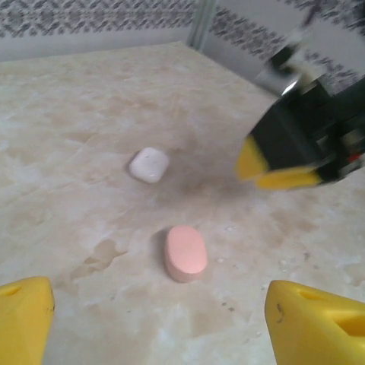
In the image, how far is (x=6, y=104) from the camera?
42.9 centimetres

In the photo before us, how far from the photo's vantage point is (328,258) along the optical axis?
391mm

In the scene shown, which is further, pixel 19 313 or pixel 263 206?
pixel 263 206

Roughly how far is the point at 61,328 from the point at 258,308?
0.191 meters

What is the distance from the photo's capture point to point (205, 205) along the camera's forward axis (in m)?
0.396

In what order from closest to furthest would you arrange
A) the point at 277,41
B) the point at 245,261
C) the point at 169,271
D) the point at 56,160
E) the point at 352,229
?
the point at 169,271, the point at 245,261, the point at 56,160, the point at 352,229, the point at 277,41

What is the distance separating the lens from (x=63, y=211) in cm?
32.3

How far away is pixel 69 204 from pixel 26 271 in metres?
0.090

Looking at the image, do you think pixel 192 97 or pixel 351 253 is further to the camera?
pixel 192 97

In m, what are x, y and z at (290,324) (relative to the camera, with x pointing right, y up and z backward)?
(0.027, -0.036, -0.078)

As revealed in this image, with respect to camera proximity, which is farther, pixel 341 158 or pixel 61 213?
pixel 61 213

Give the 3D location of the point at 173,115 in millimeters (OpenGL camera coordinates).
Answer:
(-16, 121, -541)

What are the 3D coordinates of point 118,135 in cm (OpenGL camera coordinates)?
(-9.8, 7.1, -45.1)

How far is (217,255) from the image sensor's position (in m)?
0.344

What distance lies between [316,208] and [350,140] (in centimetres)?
24.5

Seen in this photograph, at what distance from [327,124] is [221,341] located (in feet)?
0.679

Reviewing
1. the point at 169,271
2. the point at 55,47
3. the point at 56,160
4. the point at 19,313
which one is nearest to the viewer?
the point at 19,313

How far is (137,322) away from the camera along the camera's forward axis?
26.3cm

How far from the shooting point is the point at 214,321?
0.286 meters

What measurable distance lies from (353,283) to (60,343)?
0.336 meters

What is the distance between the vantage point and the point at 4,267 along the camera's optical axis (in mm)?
260

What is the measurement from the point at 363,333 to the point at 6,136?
1.398 feet

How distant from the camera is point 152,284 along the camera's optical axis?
0.965 feet
